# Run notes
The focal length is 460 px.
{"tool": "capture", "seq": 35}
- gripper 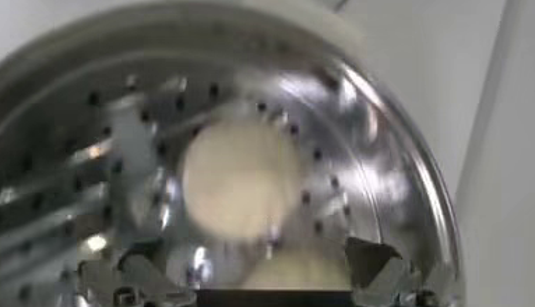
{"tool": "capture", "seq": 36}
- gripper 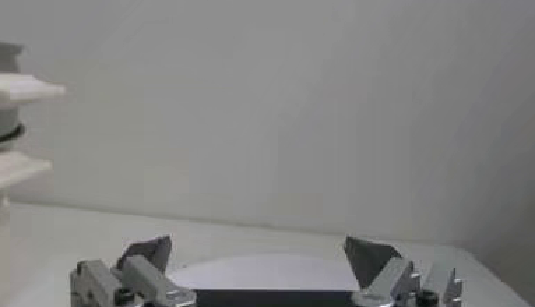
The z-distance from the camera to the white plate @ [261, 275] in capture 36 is 0.456 meters.
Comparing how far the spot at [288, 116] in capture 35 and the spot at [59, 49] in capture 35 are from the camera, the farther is the spot at [288, 116] in capture 35.
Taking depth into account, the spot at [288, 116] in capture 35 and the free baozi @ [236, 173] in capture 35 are 0.052 meters apart.
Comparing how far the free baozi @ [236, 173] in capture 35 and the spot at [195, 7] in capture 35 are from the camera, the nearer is the spot at [195, 7] in capture 35.
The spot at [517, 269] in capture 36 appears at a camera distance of 0.668 meters.
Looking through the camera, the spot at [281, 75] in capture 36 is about 0.611 meters away.
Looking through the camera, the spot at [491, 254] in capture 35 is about 0.484 meters away.
